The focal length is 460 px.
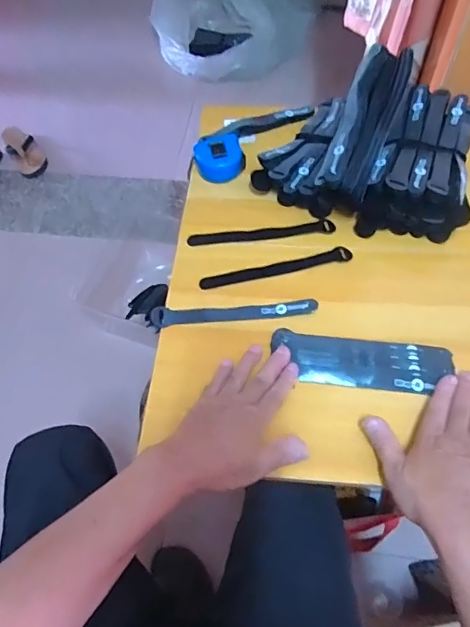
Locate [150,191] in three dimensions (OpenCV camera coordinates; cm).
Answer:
(-25.3, -36.6, 139.1)

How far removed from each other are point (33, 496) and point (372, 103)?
640 millimetres

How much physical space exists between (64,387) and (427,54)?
3.511ft

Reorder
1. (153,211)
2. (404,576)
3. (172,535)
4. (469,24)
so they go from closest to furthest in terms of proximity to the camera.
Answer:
(469,24) < (404,576) < (172,535) < (153,211)

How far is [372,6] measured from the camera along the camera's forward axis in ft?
2.930

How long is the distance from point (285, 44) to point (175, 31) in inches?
15.69

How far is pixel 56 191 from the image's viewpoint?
136.9cm

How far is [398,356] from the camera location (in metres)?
0.522

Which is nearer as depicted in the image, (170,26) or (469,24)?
(469,24)

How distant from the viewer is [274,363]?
510 mm

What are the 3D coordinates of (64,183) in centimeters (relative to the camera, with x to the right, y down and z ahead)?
(-51.0, -38.9, 138.9)

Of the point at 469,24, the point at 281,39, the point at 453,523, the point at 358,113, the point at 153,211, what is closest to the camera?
the point at 453,523

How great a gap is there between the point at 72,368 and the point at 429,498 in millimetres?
951

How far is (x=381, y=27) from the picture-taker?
862 mm

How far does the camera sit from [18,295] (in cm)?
119.5

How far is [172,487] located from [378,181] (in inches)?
16.75

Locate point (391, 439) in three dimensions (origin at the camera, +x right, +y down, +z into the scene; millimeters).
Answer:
(153, 123, 453)

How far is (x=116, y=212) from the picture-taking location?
1371mm

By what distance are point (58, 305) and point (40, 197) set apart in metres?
0.404

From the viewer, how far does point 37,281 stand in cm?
120.2

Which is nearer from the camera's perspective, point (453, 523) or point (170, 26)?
point (453, 523)

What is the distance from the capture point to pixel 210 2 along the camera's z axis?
1.816 m

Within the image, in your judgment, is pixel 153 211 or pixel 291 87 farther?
pixel 291 87
